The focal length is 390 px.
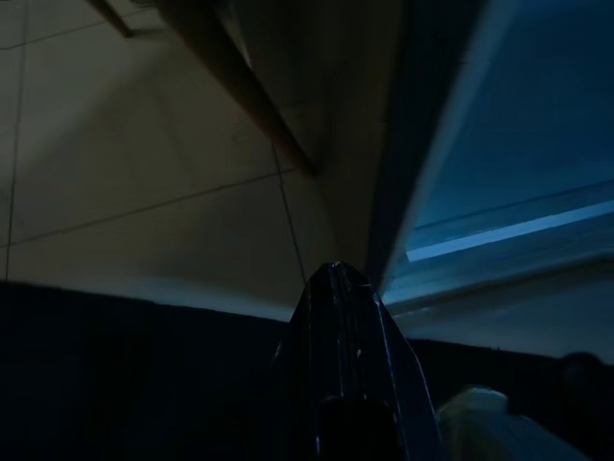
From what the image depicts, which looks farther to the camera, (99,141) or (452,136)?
(99,141)

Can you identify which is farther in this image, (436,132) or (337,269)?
(436,132)

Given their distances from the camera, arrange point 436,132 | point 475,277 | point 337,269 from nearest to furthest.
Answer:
point 337,269, point 436,132, point 475,277

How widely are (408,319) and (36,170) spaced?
809 mm

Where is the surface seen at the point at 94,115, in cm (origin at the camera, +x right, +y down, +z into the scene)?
(-46.1, -25.0, 83.2)

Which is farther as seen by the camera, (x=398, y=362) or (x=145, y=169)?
(x=145, y=169)

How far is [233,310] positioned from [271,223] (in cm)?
17.0

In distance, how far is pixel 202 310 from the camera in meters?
0.665

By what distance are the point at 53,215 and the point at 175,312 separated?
35.6 cm

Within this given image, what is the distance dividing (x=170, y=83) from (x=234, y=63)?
1.610ft

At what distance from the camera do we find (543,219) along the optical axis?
1.287ft

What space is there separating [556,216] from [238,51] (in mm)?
378

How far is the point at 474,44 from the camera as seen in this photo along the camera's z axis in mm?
135

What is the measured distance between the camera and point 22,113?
0.855 m

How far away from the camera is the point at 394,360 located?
0.071m

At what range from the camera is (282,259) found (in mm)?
680

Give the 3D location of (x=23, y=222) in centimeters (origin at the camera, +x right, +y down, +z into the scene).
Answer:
(-58.2, -1.7, 78.5)

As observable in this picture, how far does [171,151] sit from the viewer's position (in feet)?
2.609

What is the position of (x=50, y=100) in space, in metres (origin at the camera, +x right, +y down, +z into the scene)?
(-0.574, -0.292, 0.856)

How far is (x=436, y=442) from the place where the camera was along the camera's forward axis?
62mm

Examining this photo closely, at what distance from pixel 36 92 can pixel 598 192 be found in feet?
3.495

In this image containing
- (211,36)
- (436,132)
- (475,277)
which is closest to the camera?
(436,132)

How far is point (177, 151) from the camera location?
794 millimetres
